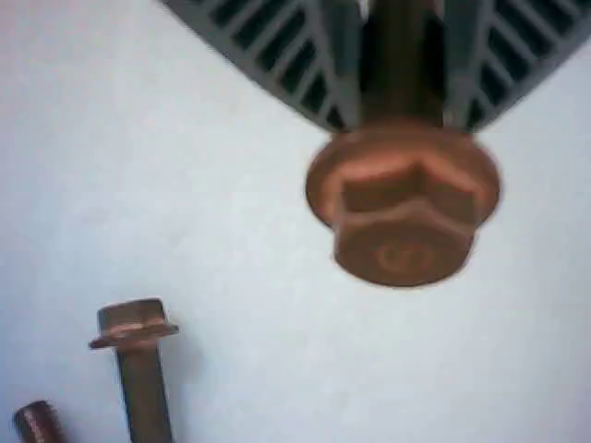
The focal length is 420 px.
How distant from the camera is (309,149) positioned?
241 millimetres

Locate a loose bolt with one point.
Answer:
(139, 369)

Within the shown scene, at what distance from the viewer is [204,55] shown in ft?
0.79

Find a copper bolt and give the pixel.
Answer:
(403, 207)

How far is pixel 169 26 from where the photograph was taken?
0.781ft

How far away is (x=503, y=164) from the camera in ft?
0.75
